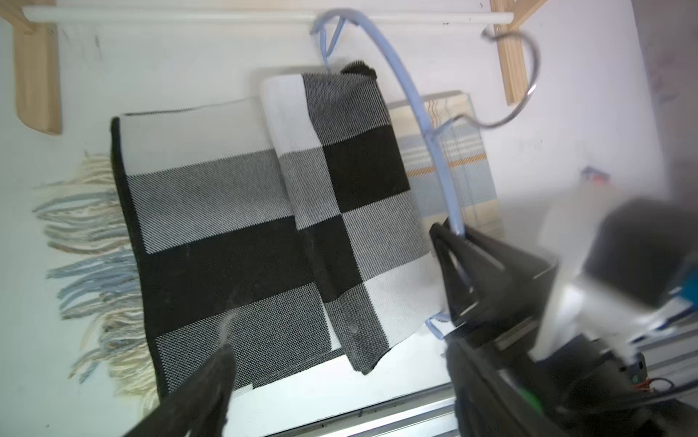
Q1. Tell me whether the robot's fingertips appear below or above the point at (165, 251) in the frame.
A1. Below.

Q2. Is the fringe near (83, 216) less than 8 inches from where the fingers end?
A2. No.

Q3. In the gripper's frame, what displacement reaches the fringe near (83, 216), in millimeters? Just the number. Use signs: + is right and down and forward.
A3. -284, 32, 175

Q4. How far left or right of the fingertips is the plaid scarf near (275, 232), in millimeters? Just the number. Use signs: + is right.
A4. -79

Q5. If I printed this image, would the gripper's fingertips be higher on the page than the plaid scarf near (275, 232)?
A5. No.

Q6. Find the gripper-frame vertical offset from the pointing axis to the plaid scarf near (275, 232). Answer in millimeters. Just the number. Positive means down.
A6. 54

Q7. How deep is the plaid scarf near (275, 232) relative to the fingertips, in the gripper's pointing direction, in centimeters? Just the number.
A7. 17.7

